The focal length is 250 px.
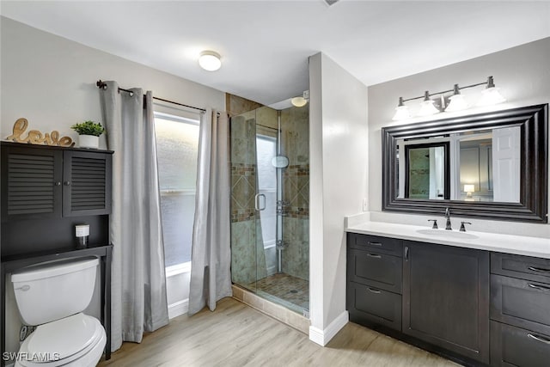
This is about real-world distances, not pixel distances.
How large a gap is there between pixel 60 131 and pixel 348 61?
7.85 ft

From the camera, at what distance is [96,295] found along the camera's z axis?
2.05m

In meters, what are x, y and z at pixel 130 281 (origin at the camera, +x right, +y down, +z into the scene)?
(-1.24, 0.84, 2.18)

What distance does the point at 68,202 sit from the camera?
175 cm

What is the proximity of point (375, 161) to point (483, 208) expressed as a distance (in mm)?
1048

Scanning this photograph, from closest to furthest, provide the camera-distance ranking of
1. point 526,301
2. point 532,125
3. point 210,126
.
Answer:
point 526,301 → point 532,125 → point 210,126

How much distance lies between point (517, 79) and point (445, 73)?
1.71 feet

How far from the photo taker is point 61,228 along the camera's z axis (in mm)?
1853

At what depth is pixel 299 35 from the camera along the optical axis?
1874mm

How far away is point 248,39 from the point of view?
1.92m

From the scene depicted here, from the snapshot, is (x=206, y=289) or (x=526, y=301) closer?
(x=526, y=301)

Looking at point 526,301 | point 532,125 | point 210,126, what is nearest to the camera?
point 526,301

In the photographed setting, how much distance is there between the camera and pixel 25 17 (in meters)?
1.67

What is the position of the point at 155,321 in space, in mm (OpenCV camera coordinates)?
(-1088, 1247, 2303)

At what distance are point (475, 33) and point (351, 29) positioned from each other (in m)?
0.93

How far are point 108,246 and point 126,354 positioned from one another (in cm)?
87

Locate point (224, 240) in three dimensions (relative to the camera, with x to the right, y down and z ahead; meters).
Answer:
(-0.58, 0.65, 2.92)

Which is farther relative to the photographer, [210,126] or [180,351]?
[210,126]

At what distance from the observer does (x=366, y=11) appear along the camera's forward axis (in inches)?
63.7

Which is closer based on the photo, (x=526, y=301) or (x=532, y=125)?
(x=526, y=301)

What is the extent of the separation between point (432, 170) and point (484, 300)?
1180mm

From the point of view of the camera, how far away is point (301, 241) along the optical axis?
299 cm

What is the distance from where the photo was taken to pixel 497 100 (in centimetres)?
205
